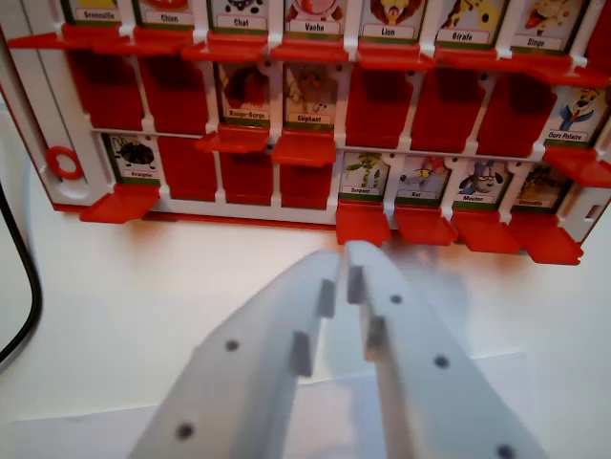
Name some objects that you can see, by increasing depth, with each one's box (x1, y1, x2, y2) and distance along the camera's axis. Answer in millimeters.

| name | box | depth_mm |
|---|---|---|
| white paper sheet | [11, 353, 532, 459] | 183 |
| black cable | [0, 183, 42, 364] | 192 |

